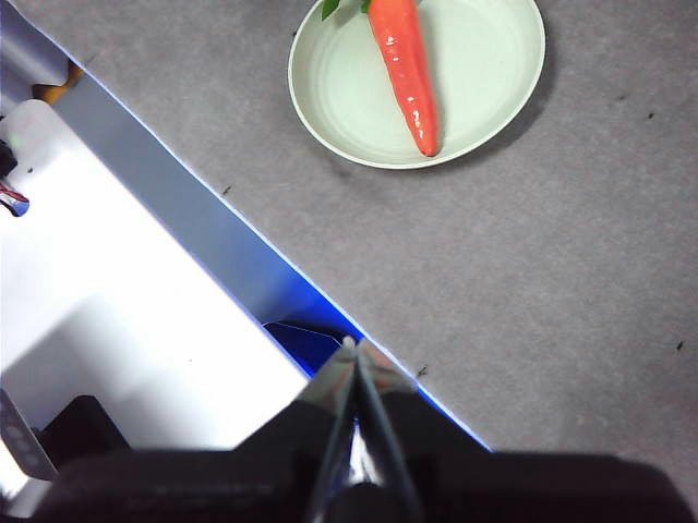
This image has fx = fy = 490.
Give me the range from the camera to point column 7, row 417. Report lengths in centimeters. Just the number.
30.0
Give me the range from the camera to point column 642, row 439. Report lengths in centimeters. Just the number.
29.9
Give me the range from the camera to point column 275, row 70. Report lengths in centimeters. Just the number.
43.4
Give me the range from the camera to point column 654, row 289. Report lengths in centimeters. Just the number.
32.1
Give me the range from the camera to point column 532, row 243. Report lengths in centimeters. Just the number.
34.5
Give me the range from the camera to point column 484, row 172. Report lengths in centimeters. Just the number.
36.8
